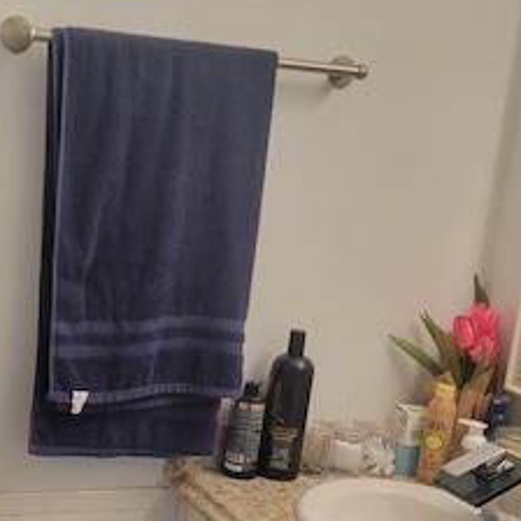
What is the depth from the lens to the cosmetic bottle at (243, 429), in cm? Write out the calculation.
Edges: (251, 380), (237, 478)
Actual span across the line of sight ≈ 17.2 cm
Span in the image = √((251 - 237)² + (478 - 380)²) = 99 px
Focal length ≈ 1040 px
Distance from the camera = focal length · actual span / span in the image = 1040 · 17.2 / 99 = 180.7 cm
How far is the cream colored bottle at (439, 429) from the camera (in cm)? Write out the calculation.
Edges: (446, 374), (430, 483)
Actual span across the line of sight ≈ 19.9 cm
Span in the image = √((446 - 430)² + (483 - 374)²) = 110 px
Distance from the camera = focal length · actual span / span in the image = 1040 · 19.9 / 110 = 188.1 cm
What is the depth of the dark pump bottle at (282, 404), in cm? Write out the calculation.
Edges: (297, 328), (274, 479)
Actual span across the line of sight ≈ 26.7 cm
Span in the image = √((297 - 274)² + (479 - 328)²) = 153 px
Distance from the camera = focal length · actual span / span in the image = 1040 · 26.7 / 153 = 181.5 cm
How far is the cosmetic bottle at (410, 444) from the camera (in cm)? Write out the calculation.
Edges: (411, 403), (402, 477)
Actual span across the line of sight ≈ 13.8 cm
Span in the image = √((411 - 402)² + (477 - 403)²) = 75 px
Distance from the camera = focal length · actual span / span in the image = 1040 · 13.8 / 75 = 191.4 cm
